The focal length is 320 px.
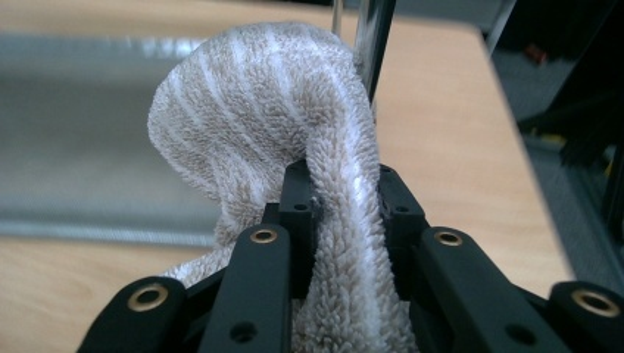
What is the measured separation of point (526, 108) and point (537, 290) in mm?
1544

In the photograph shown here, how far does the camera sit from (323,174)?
0.094 meters

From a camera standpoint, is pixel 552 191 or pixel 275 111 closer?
pixel 275 111

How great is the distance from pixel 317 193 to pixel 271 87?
0.044m

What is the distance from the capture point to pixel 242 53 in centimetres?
11.6

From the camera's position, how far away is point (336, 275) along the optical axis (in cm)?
7.8

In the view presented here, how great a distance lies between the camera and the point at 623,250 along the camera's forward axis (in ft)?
3.092

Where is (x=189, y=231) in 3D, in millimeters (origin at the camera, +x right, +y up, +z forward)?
(-80, -36, 210)

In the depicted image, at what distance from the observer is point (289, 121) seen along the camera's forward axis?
0.115 meters

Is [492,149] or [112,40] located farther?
[112,40]

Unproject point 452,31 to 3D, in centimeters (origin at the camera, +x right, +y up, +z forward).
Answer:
(19.9, 20.4, 44.8)

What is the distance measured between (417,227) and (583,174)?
1439 millimetres

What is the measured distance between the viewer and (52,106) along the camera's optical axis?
29.6 centimetres

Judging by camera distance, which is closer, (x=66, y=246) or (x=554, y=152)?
(x=66, y=246)

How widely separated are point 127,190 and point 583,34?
7.268 ft

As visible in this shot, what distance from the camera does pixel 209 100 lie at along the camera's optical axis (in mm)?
121

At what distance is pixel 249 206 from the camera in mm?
126

